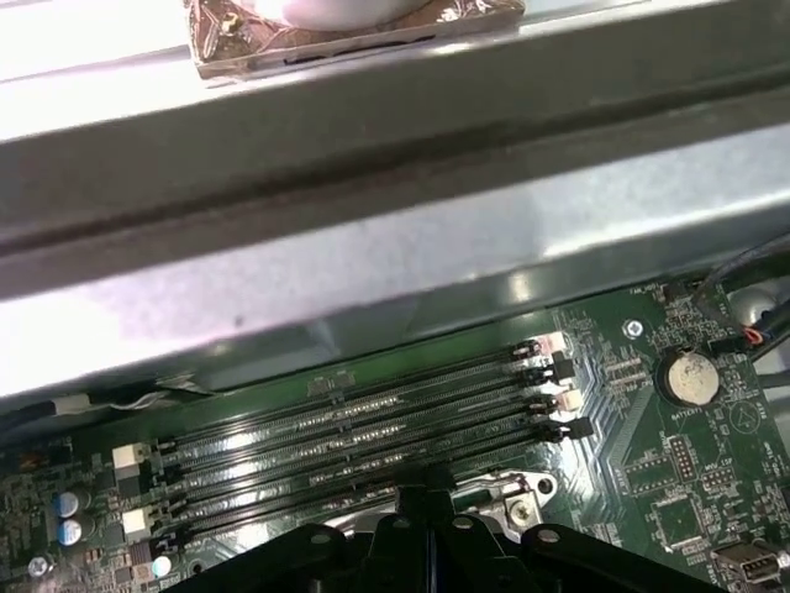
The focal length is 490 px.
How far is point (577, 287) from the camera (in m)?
0.178
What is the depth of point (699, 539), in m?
0.182
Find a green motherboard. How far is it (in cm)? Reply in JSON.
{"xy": [190, 484], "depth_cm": 17.2}
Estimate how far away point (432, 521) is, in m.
0.117
